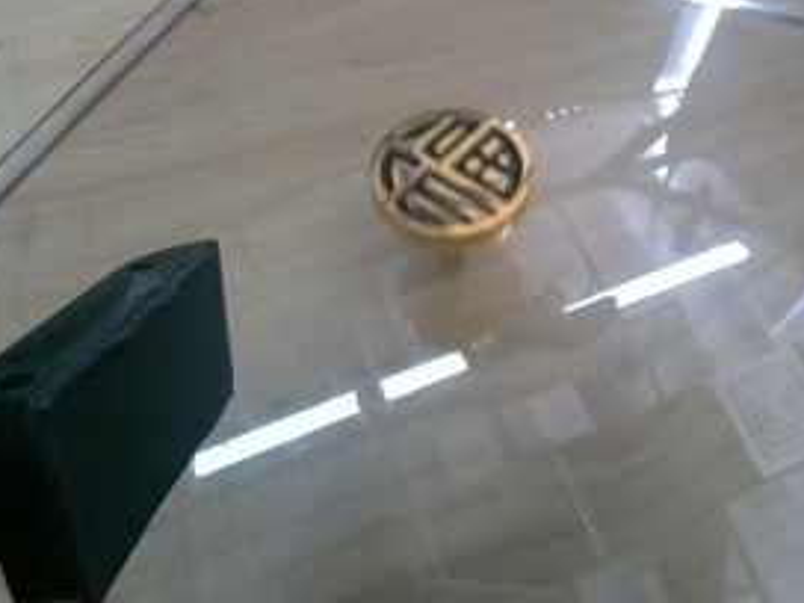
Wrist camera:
To grasp the round gold medallion, the gripper must open about 3.1 centimeters.
The depth of the round gold medallion is 13.0 centimeters.
